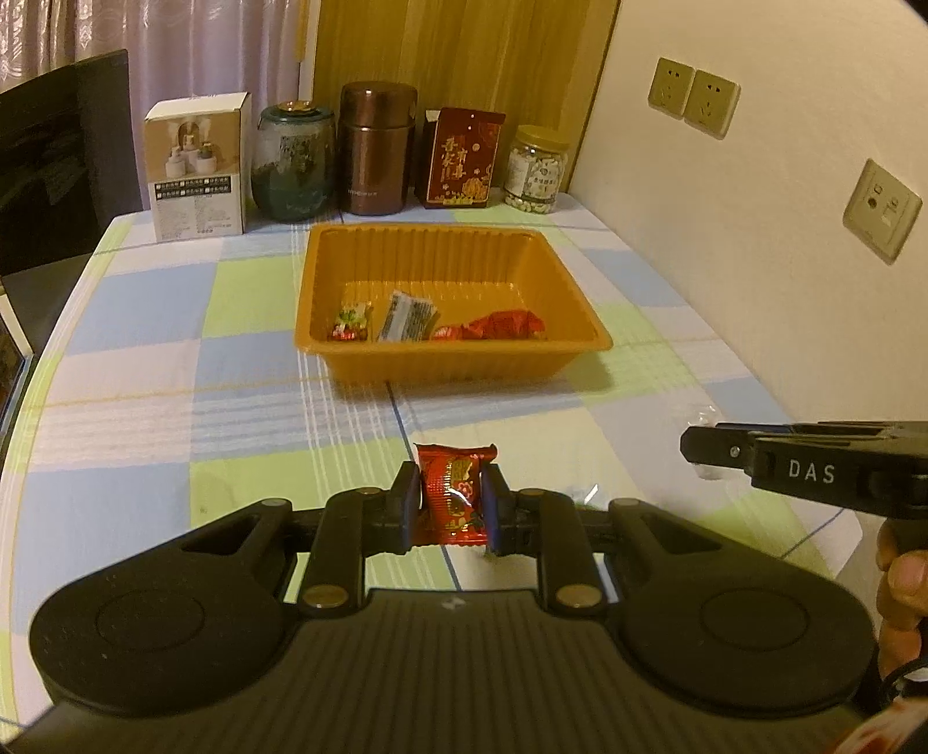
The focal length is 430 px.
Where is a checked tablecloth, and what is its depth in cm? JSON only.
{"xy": [174, 371], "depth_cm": 34.8}
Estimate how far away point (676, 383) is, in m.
0.45
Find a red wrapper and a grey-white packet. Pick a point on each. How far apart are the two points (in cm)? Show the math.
Red wrapper: pixel (499, 327), depth ≈ 42.6 cm
Grey-white packet: pixel (406, 316), depth ≈ 42.0 cm
Difference in the image plane ≈ 9.2 cm
Depth difference = 42.6 − 42.0 = 0.6 cm
Distance = √(difference in the image plane² + depth difference²) = √(9.2² + 0.6²) = 9.2 cm
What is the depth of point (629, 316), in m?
0.53
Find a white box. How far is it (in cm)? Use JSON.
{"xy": [198, 168], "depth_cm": 44.0}
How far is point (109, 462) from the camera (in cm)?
26.7
